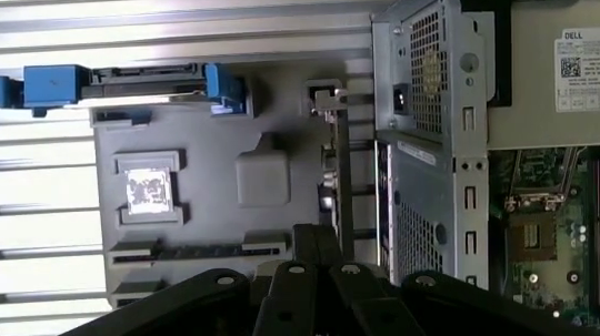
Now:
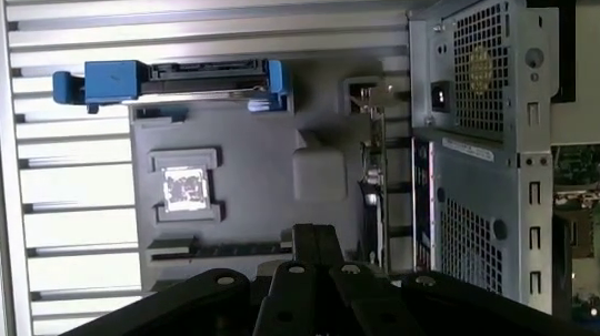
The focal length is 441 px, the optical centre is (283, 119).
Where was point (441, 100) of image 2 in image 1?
[401, 103]
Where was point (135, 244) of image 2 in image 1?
[99, 246]
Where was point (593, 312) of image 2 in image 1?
[556, 314]
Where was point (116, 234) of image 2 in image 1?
[81, 236]
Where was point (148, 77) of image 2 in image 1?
[88, 81]
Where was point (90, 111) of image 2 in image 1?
[36, 114]
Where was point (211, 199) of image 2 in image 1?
[175, 201]
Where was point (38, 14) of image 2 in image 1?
[4, 17]
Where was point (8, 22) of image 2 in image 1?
out of view
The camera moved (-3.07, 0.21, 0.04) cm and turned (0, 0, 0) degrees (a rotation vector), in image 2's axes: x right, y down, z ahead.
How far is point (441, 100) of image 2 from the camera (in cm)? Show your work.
In image 1: (401, 103)
Lens distortion: small
With the camera's turn undone = (401, 103) rotated by (0, 0, 0) degrees = (401, 103)
Shift in x = 401 - 441 = -40 px
Pixels from centre = 401 - 283 = 118 px
Depth = (focal length × move right - pixels from centre × move ahead) / shift = (441 × (-3.07) - 118 × 0.04) / (-40) = (-1353.87 - 4.72) / (-40) = -1358.59 / (-40) = 34.0 cm
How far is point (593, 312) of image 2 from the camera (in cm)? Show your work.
In image 1: (556, 314)
Lens distortion: small
With the camera's turn undone = (556, 314) rotated by (0, 0, 0) degrees = (556, 314)
Shift in x = 556 - 593 = -37 px
Pixels from centre = 556 - 283 = 273 px
Depth = (focal length × move right - pixels from centre × move ahead) / shift = (441 × (-3.07) - 273 × 0.04) / (-37) = (-1353.87 - 10.92) / (-37) = -1364.79 / (-37) = 36.9 cm
